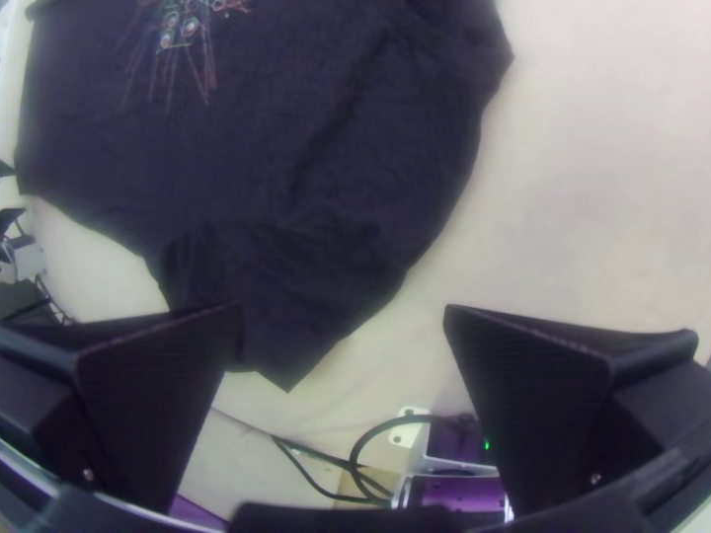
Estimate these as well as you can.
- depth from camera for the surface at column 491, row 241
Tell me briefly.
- Depth: 0.217 m.
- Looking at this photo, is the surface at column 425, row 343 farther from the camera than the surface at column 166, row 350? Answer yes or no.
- Yes.
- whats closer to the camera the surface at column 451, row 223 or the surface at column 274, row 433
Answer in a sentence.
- It's the surface at column 451, row 223.
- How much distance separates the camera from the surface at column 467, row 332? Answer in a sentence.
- The camera is 0.095 m from the surface at column 467, row 332.
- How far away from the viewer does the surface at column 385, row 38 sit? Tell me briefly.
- About 0.187 m from the camera.
